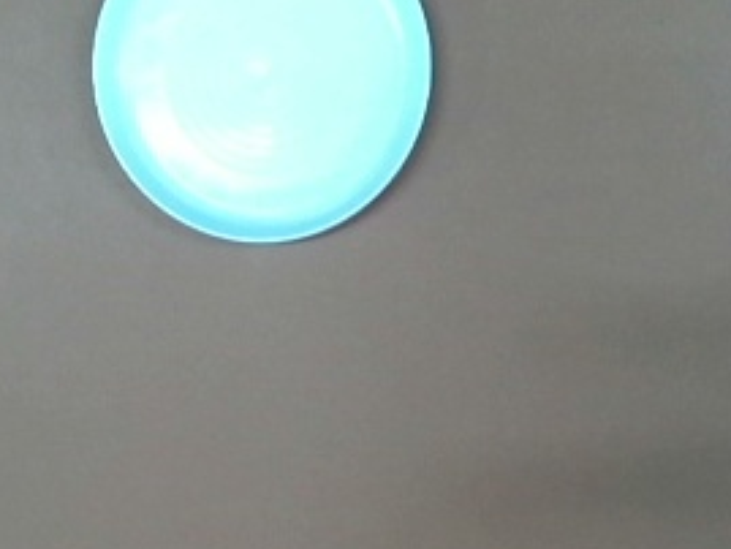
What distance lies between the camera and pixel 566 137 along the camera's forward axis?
60.3cm

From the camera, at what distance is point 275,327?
2.011ft

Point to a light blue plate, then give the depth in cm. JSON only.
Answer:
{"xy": [262, 63], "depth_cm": 59.8}

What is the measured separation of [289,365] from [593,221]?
19.1cm

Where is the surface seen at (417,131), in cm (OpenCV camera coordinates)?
(2.8, -7.6, 59.0)

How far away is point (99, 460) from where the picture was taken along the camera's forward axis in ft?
2.032

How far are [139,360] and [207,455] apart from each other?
0.227 ft

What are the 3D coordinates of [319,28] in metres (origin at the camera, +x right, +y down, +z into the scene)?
(-0.026, -0.133, 0.596)

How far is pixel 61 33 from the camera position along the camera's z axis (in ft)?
1.990

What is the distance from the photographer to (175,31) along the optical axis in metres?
0.598

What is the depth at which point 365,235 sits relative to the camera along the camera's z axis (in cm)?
60.9

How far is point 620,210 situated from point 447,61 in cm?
12.8

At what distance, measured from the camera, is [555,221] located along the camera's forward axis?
0.606 m

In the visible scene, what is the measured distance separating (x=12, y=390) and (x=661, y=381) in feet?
1.251

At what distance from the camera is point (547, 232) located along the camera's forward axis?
0.606m
